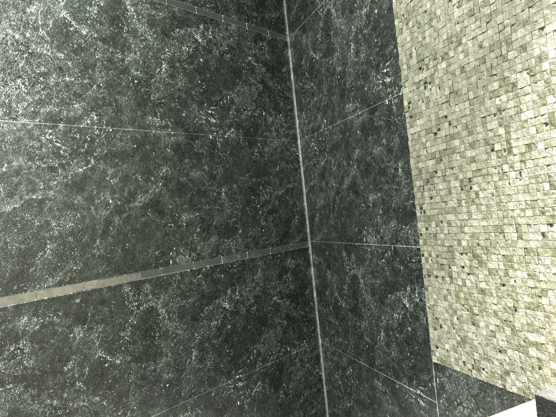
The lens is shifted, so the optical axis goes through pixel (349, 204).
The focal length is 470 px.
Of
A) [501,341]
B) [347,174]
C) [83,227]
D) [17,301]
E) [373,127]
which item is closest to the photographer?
[501,341]

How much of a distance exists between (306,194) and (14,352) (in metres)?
1.46

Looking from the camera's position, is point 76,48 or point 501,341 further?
point 76,48

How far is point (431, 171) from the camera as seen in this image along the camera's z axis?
5.14ft

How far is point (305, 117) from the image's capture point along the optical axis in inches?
98.0

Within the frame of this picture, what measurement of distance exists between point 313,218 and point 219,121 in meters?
0.70

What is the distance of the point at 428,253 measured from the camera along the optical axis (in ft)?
5.34

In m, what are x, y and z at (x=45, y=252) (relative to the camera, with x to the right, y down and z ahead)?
(-1.00, 0.16, 1.56)

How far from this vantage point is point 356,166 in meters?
2.04

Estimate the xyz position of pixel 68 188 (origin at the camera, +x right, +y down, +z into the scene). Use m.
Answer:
(-0.97, -0.06, 1.63)

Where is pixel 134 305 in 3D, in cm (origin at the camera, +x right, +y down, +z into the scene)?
(-81, 38, 178)

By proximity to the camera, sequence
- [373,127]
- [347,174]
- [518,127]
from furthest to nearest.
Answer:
[347,174] → [373,127] → [518,127]

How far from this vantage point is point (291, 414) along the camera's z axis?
2380 mm

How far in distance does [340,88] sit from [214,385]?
140 centimetres

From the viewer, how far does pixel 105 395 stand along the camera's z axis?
5.48 feet

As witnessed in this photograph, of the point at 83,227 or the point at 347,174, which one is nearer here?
the point at 83,227

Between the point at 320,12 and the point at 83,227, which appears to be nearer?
the point at 83,227

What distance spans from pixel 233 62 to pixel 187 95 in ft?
1.12

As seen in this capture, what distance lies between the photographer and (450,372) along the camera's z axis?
1581mm

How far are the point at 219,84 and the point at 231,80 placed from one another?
0.08 metres

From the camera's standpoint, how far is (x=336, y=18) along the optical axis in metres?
2.07

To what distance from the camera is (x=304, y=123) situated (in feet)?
8.24

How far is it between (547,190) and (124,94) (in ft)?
5.09
